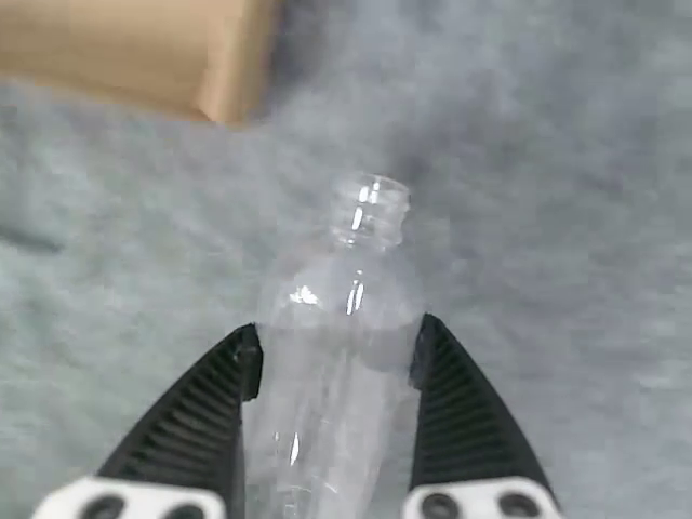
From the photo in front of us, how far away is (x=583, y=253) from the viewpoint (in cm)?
19.6

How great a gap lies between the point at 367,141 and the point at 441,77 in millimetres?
35

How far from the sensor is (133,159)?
0.592 feet

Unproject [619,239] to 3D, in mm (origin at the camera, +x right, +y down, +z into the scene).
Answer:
(105, -8, 195)

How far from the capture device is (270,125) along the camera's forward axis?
0.179m

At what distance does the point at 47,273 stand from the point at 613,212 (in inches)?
8.72

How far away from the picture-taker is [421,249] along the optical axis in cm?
19.2

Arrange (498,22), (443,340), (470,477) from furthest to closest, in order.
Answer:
1. (498,22)
2. (443,340)
3. (470,477)

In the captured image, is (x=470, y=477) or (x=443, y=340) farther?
(x=443, y=340)

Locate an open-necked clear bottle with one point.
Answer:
(346, 292)

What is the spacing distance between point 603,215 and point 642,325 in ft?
0.172

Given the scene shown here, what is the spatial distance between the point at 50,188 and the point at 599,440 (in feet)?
0.822

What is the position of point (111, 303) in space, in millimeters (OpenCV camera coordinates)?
(-96, 17, 193)

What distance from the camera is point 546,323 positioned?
0.667 feet

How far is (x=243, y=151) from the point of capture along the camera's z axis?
7.13 inches

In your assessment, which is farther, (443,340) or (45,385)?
(45,385)

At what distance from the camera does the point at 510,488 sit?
7.9 centimetres

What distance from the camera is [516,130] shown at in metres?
0.182
